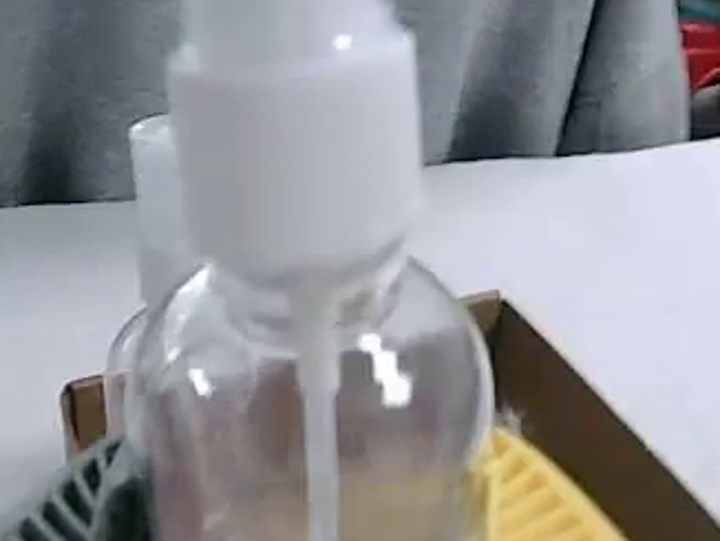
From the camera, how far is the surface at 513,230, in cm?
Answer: Roughly 45.5 centimetres from the viewpoint.
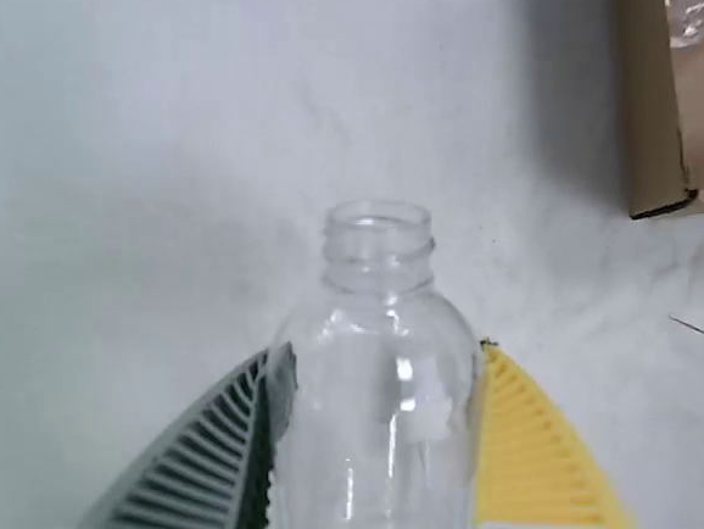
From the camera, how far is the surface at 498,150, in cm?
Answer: Roughly 23.2 centimetres from the viewpoint.
